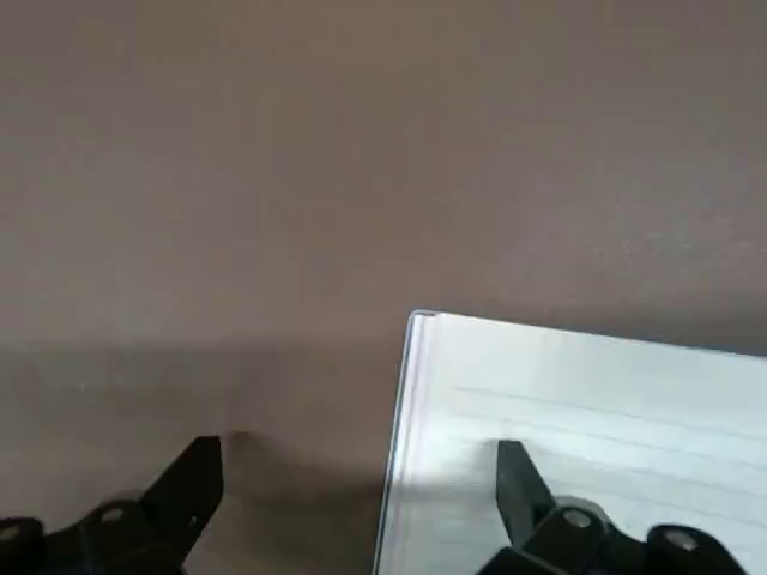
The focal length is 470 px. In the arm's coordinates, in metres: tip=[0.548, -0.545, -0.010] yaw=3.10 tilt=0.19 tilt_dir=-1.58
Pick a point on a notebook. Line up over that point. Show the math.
Notebook: at (645, 430)
Going straight down, the gripper lands at: (361, 444)
Offset right in the image: about 0.088 m
Offset up in the image: about 0.009 m
Image right, in the arm's axes = (cos(yaw), sin(yaw)) = (cos(3.10), sin(3.10)) = (-0.999, 0.042)
Image up, in the arm's axes = (-sin(yaw), cos(yaw)) = (-0.042, -0.999)
Move = offset right * image right + offset up * image up = 0.088 * (-0.999, 0.042) + 0.009 * (-0.042, -0.999) = (-0.088, -0.005) m
Target = tip + move = (0.548, -0.545) + (-0.088, -0.005) = (0.460, -0.550) m
Distance to move = sqrt((-0.088)^2 + (-0.005)^2) = 0.088 m
Already lined up (within 0.02 m)? 0.088 >= 0.02, so no
